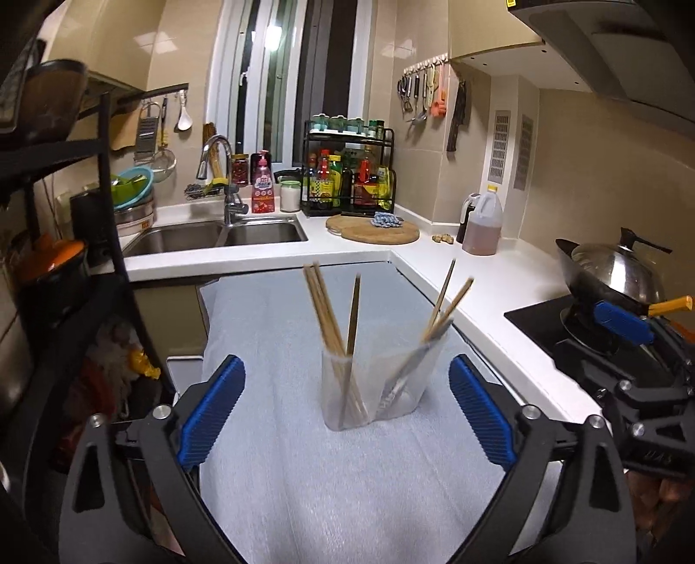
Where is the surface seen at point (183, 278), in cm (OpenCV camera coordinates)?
(-46.2, -1.1, 64.7)

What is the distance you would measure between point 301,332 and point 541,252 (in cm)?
91.3

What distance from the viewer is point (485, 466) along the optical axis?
26.8 centimetres

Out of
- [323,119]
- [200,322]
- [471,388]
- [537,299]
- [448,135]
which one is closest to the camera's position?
[471,388]

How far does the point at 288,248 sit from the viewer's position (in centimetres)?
76.8

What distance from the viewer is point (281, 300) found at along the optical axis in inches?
23.88

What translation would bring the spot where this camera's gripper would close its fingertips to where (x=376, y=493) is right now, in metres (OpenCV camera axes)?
(0.035, 0.220, 0.115)

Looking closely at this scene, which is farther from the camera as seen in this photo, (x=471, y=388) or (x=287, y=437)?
(x=287, y=437)

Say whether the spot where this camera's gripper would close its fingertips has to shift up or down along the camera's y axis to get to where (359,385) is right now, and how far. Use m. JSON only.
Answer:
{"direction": "down", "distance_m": 0.088}

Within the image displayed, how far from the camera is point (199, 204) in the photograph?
1.063 metres

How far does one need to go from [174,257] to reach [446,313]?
0.731 metres

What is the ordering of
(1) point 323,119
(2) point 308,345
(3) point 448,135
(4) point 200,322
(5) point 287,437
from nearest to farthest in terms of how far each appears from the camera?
1. (5) point 287,437
2. (2) point 308,345
3. (4) point 200,322
4. (3) point 448,135
5. (1) point 323,119

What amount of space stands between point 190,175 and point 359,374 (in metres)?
1.169

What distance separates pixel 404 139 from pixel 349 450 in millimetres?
1148

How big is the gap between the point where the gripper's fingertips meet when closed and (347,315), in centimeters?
44.2

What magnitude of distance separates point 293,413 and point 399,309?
0.344 meters

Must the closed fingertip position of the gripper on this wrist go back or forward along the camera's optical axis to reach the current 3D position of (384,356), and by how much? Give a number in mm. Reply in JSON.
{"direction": "forward", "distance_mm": 153}

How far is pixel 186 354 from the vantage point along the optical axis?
759 millimetres

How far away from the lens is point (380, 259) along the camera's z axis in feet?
2.661

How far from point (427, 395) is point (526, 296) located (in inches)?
17.24

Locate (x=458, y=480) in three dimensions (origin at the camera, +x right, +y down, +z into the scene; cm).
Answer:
(14.4, 25.9, 25.4)

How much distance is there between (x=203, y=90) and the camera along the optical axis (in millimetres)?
826

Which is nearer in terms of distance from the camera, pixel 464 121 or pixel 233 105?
pixel 464 121

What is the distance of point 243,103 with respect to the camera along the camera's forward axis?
1007mm

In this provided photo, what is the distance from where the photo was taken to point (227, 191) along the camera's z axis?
3.130 ft

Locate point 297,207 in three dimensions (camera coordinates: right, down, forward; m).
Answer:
(-0.228, -0.341, 1.164)

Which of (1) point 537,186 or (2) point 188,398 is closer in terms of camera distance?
(2) point 188,398
